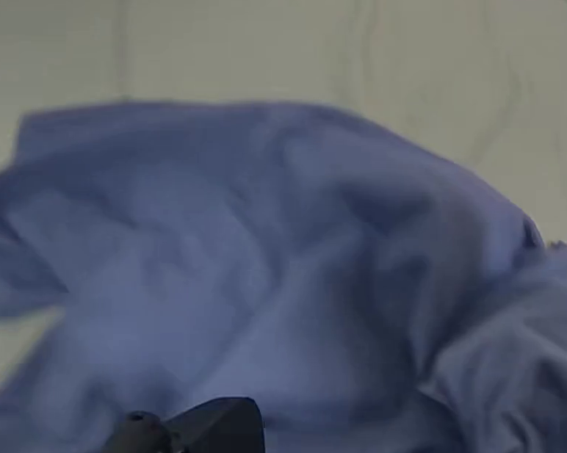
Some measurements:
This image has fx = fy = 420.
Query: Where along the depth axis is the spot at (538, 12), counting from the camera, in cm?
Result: 40.5
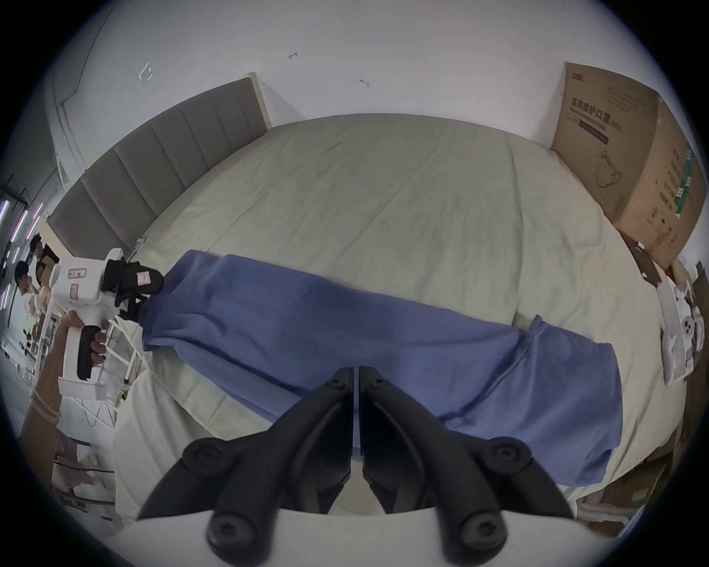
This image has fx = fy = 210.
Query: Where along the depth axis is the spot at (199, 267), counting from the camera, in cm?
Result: 28.2
